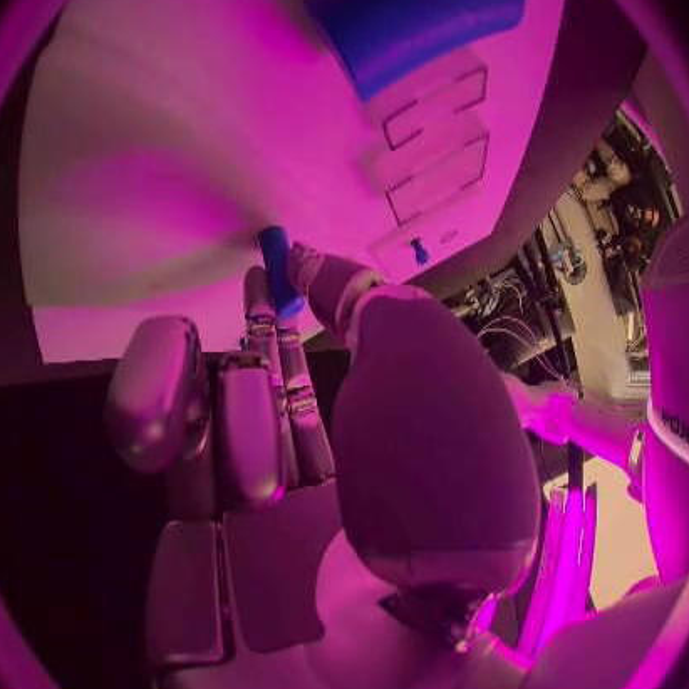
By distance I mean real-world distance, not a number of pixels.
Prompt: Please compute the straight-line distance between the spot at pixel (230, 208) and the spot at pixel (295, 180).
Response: Estimated: 0.036 m.

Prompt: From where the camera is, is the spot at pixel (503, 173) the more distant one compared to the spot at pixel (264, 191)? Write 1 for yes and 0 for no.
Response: 1

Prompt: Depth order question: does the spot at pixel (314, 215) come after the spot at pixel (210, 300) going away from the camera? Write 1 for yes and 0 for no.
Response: 0

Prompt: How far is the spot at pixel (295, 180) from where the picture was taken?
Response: It's 0.106 m away.

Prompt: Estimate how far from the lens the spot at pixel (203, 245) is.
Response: Roughly 0.113 m from the viewpoint.

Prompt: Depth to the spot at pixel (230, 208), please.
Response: It's roughly 0.102 m from the lens.

